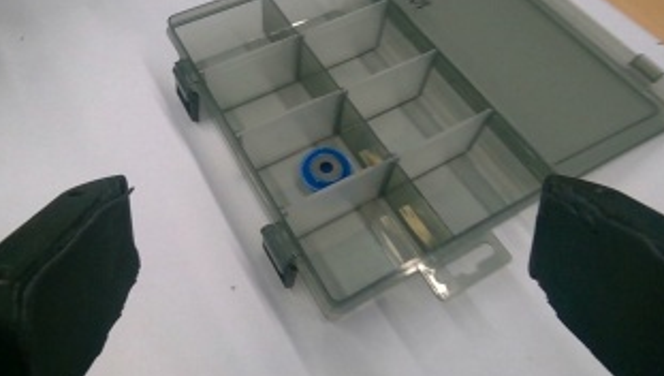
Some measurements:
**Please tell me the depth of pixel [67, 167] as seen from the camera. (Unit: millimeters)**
259 mm.

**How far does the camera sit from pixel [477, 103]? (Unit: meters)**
0.263 m.

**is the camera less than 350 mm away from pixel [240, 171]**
Yes.

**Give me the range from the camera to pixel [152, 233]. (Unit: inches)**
9.7 in.

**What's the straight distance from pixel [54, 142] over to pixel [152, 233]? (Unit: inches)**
3.6 in.

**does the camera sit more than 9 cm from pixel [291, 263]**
Yes.

